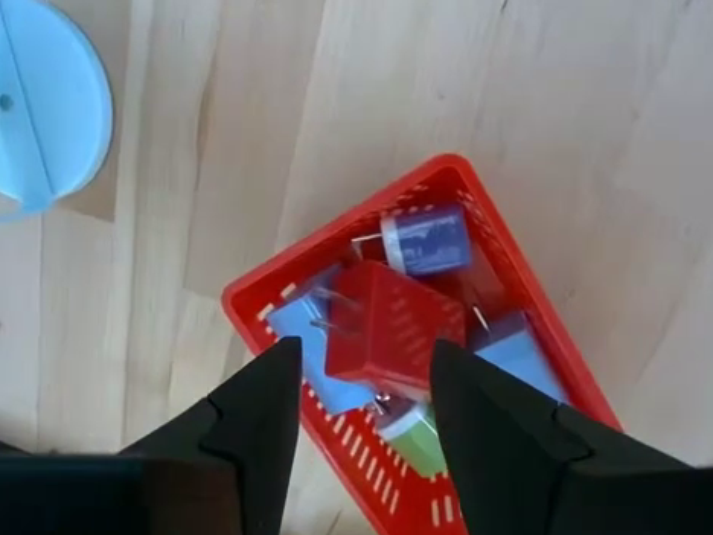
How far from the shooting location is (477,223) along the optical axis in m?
0.21

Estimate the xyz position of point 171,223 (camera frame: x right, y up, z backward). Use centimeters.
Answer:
(-10.1, 2.4, -26.1)

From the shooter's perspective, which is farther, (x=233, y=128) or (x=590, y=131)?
(x=233, y=128)

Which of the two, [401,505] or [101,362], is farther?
[101,362]

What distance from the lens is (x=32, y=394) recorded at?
1.032 ft

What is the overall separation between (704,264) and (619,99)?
0.264 feet

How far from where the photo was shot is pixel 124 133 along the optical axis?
0.822 ft

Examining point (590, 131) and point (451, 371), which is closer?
point (451, 371)

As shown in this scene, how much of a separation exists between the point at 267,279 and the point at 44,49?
168mm

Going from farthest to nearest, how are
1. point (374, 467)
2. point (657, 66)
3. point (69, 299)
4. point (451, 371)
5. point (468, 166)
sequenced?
point (69, 299) → point (374, 467) → point (657, 66) → point (468, 166) → point (451, 371)

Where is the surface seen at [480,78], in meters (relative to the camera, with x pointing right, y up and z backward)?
(0.053, 0.081, -0.216)

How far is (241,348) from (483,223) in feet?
0.50

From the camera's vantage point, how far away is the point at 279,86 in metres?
0.23

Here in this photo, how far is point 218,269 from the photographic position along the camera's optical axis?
26.4 centimetres

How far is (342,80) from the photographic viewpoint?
0.740 feet

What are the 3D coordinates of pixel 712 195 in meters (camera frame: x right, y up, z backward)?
(0.147, 0.030, -0.215)

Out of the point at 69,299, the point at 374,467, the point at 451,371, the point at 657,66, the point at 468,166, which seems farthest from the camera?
the point at 69,299

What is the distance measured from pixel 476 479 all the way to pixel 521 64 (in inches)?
7.23

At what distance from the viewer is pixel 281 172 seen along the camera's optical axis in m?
0.24

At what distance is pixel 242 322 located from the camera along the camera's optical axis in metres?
0.20

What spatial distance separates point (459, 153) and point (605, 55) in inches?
2.64

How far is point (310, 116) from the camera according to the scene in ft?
0.76

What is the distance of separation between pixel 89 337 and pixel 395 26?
0.25 meters
